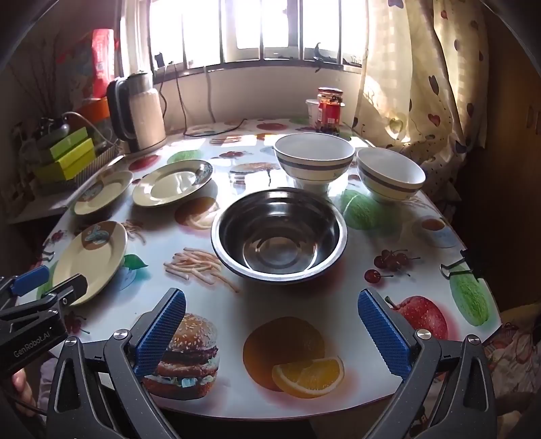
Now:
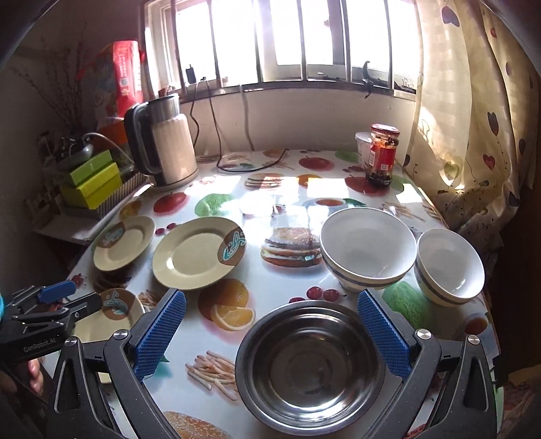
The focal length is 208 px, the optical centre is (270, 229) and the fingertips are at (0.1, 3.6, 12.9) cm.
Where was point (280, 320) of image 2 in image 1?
[248, 204]
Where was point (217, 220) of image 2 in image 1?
[188, 162]
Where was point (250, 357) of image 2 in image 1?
[223, 229]
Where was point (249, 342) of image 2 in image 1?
[222, 217]
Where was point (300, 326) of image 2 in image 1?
[267, 210]
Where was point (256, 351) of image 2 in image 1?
[228, 226]
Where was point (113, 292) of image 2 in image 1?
[94, 227]
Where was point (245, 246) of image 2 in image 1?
[213, 172]
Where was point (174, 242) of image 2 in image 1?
[151, 181]
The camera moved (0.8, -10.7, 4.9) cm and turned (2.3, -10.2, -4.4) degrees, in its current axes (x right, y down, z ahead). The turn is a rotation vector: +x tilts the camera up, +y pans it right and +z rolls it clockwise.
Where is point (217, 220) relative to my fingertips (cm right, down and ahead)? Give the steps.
Same point in image 1: (188, 162)
Lens distortion: too large to triangulate
Estimated depth ≈ 33.6 cm
Right of the camera ≈ -8.7 cm
Down from the camera ≈ -1.6 cm
From the fingertips = (right, down, depth) - fingertips = (-8.7, -1.6, 33.6) - (0.1, 3.6, 12.9) = (-8.8, -5.2, 20.7) cm
Between the fingers? no
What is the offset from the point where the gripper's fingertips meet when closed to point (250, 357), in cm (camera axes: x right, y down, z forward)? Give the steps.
Same point in image 1: (223, 229)
Lens distortion: too large to triangulate
Estimated depth ≈ 15.7 cm
Right of the camera ≈ -1.7 cm
Down from the camera ≈ 11.2 cm
From the fingertips = (right, down, depth) - fingertips = (-1.7, 11.2, 15.7) - (0.1, 3.6, 12.9) = (-1.8, 7.6, 2.8) cm
Between the fingers? no
